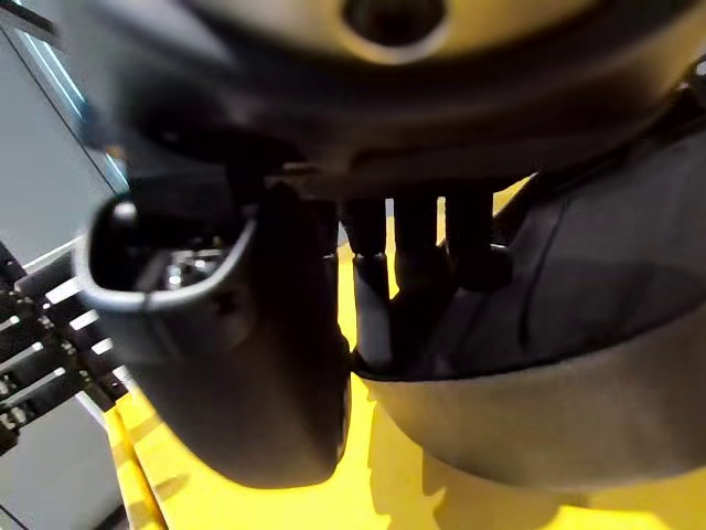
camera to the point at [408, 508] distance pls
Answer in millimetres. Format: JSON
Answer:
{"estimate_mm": 117}
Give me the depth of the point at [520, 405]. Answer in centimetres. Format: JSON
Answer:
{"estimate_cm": 7.9}
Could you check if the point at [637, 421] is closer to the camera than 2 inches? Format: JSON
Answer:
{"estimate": false}
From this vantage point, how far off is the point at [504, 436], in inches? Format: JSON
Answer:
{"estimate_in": 3.5}
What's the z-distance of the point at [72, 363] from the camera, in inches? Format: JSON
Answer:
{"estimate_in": 9.3}
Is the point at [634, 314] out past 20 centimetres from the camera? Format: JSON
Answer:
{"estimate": false}
